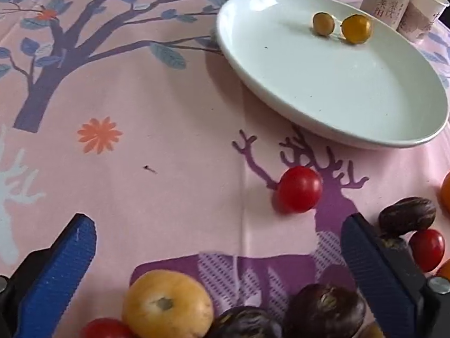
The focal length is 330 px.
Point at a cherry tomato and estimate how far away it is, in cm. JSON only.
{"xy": [299, 189], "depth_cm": 19.6}
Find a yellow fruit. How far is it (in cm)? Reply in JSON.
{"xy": [167, 308], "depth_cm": 13.0}
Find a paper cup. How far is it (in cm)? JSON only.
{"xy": [425, 7], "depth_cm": 38.0}
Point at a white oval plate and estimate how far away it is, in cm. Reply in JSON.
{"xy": [373, 96], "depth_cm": 30.5}
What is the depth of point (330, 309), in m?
0.145
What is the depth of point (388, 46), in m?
0.362
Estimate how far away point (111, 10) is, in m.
0.340
